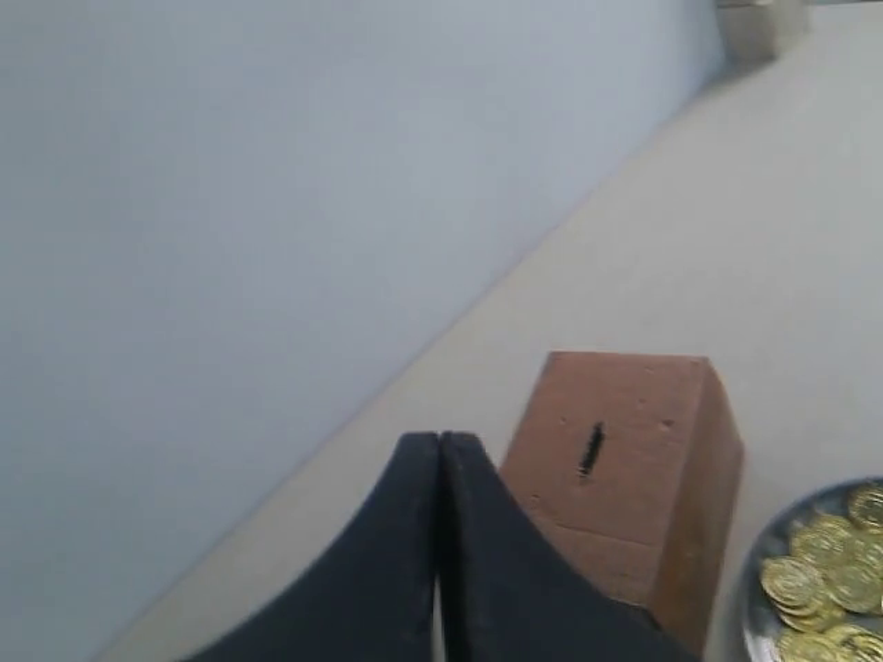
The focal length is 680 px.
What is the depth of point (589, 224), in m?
0.895
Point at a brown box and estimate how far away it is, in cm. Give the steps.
Position in the image: (624, 462)
Opposite edges: (503, 464), (731, 512)
Apparent span = √((731 − 503)² + (512 − 464)²) = 233 px
Real span ≈ 16.8 cm
Depth = focal length × real span ÷ apparent span = 680 × 16.8 ÷ 233 = 49.0 cm
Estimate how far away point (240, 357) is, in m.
0.722
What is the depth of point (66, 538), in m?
0.682
